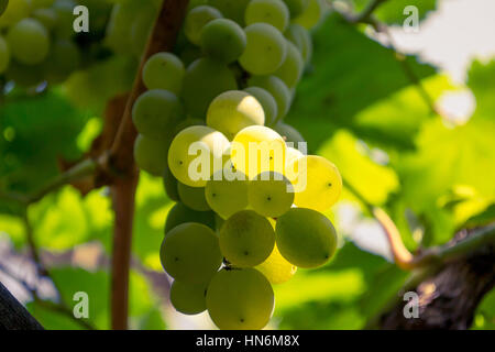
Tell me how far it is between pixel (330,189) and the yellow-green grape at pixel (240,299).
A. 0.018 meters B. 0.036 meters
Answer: B
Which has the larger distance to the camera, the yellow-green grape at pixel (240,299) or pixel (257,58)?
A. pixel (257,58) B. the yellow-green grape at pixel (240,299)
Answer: A
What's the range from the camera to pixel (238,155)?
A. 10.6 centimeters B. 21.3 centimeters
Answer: B
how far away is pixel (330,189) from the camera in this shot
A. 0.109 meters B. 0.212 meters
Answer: B
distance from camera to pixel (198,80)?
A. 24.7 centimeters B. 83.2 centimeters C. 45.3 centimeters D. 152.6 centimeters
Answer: A
